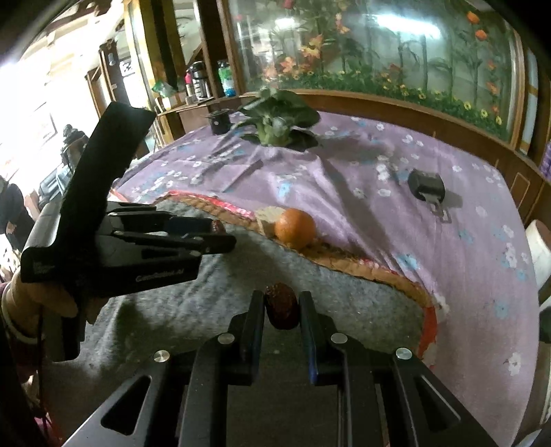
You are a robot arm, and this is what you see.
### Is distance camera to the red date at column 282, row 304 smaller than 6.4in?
Yes

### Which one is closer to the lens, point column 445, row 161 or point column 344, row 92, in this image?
point column 445, row 161

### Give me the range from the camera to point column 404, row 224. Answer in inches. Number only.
8.2

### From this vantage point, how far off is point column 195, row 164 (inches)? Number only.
15.1

